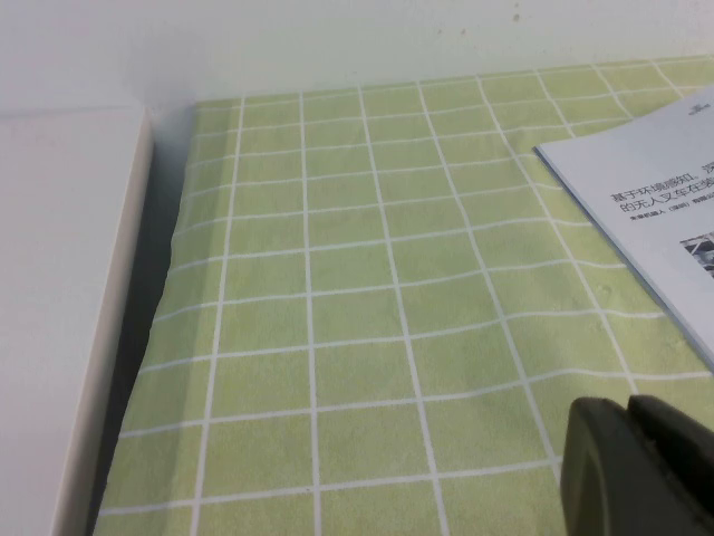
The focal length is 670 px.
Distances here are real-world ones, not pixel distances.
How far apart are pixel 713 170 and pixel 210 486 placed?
0.392m

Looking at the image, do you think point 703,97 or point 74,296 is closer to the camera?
point 74,296

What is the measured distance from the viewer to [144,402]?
0.334 meters

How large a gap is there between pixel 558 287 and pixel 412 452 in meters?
0.140

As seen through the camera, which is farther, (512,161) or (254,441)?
(512,161)

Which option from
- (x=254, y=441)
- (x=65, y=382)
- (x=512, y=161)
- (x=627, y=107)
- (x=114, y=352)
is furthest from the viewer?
(x=627, y=107)

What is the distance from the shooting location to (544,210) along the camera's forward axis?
442 millimetres

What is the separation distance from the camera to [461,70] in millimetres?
614

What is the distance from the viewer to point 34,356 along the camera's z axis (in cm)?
36.4

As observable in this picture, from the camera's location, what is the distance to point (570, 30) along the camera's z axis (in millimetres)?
599

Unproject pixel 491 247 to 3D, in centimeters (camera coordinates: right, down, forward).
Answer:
(8.5, -1.8, 41.5)

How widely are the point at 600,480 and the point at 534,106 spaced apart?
51.6 cm

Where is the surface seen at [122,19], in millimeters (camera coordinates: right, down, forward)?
(-188, -209, 553)

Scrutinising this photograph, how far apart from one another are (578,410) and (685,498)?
0.093 feet

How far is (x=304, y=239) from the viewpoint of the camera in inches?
17.07

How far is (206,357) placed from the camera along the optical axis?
0.355m

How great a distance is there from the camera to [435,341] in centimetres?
35.5

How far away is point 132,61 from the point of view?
577 millimetres

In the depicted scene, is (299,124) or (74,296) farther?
(299,124)

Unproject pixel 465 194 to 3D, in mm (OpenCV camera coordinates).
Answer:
(78, -56, 463)

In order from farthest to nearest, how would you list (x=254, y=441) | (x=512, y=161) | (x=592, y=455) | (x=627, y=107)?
(x=627, y=107)
(x=512, y=161)
(x=254, y=441)
(x=592, y=455)

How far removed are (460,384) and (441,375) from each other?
0.011 m

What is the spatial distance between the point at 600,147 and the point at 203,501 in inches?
14.89
